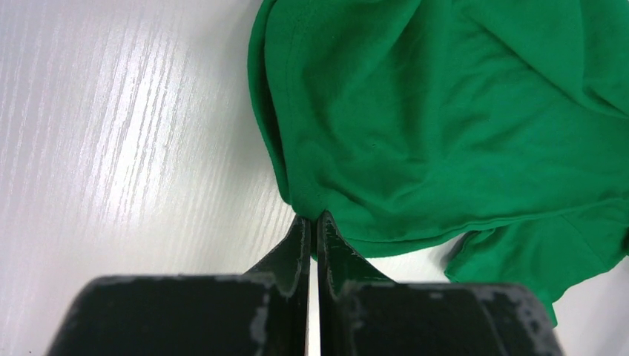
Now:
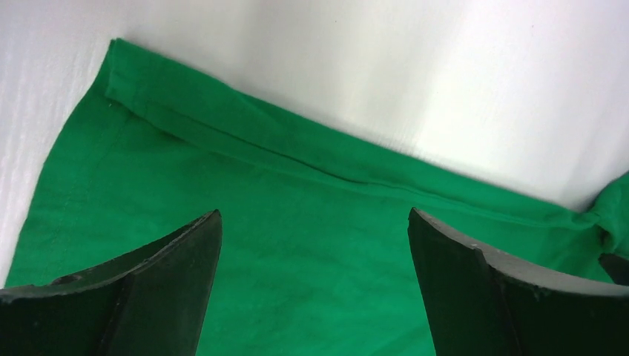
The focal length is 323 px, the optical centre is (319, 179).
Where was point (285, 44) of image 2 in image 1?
out of view
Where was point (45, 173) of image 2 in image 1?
out of view
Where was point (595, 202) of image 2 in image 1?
out of view
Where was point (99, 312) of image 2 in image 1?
on the gripper
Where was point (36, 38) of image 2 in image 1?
out of view
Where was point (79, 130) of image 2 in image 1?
out of view
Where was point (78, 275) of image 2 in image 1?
on the gripper
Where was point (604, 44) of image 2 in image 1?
out of view
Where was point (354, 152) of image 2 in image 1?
out of view
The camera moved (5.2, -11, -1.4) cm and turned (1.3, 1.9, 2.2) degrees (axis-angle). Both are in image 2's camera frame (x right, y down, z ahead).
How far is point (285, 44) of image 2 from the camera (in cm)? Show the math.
In image 1: out of view, so can't triangulate
Depth: about 17.5 cm
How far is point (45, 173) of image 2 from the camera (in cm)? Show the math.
In image 1: out of view, so can't triangulate
Depth: about 15.4 cm
